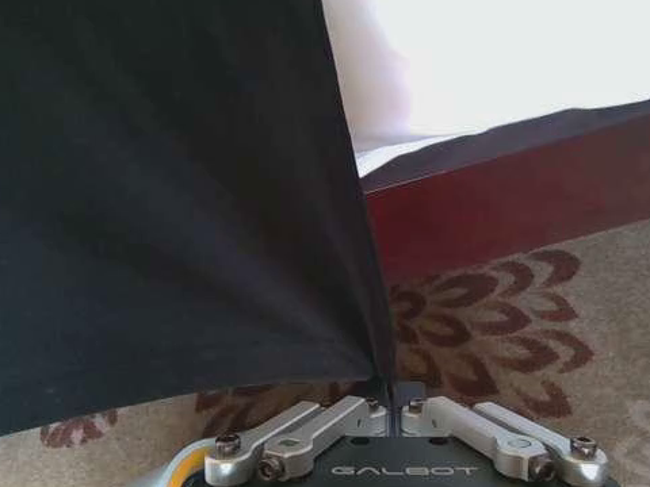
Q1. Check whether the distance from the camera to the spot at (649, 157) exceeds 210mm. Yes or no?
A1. yes

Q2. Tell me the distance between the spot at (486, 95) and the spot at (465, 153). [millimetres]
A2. 134mm

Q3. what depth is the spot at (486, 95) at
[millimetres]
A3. 244mm

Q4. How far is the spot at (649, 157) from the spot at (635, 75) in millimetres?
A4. 208mm

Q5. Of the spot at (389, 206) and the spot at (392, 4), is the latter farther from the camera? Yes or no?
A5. no

